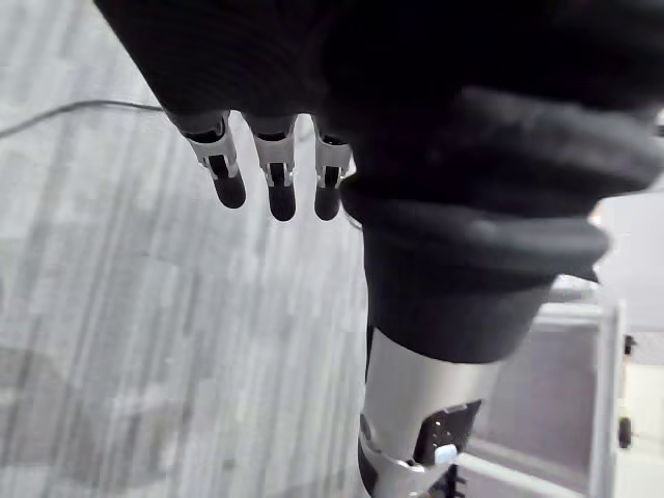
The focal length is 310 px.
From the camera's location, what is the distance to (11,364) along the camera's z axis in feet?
1.563

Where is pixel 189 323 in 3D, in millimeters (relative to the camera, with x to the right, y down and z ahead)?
(-330, 144, 684)

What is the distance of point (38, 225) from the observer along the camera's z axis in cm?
50.0

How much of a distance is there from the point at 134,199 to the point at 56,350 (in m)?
0.290

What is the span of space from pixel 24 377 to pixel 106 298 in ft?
0.527

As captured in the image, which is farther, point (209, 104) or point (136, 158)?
point (136, 158)

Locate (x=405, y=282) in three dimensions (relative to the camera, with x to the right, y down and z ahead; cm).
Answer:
(1.3, 0.5, 6.2)

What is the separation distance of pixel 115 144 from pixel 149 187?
90 mm

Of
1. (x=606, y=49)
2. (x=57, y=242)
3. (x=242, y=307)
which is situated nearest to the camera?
(x=606, y=49)

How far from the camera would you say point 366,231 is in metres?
0.066

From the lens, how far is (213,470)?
72.4 cm

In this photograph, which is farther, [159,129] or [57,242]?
[159,129]

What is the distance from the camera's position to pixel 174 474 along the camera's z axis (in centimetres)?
66.2

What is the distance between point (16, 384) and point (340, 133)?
0.692 metres

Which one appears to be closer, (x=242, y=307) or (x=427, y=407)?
(x=427, y=407)

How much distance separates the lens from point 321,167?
0.144 m

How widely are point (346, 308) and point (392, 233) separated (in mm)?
1031

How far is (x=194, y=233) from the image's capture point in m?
0.688

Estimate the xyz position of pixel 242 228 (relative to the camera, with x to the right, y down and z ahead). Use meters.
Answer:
(-0.243, -0.072, 0.775)

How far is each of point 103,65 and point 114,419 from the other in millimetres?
648

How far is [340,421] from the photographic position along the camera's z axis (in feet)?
3.460

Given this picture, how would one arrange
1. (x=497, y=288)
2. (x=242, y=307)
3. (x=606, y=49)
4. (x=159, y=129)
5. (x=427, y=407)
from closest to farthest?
1. (x=606, y=49)
2. (x=497, y=288)
3. (x=427, y=407)
4. (x=159, y=129)
5. (x=242, y=307)

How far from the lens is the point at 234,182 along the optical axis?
0.161 m
